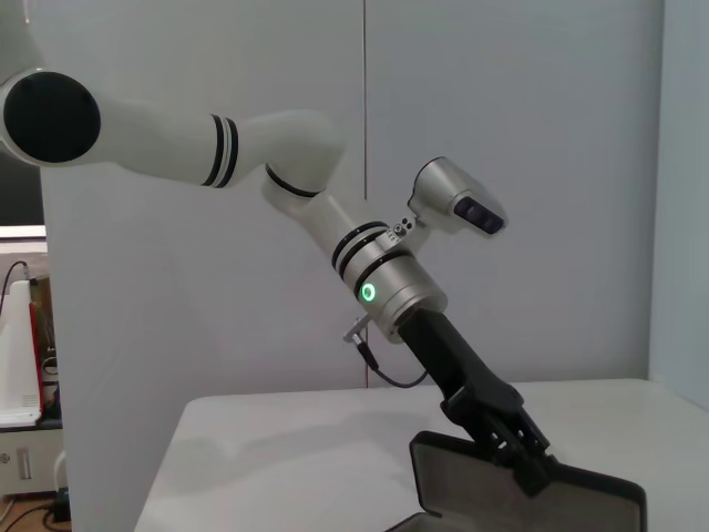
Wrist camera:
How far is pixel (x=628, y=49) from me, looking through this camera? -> 32.5 inches
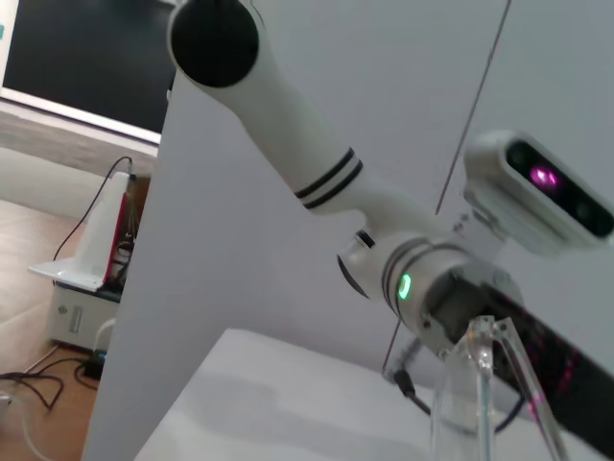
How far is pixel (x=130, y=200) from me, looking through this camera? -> 80.7 inches
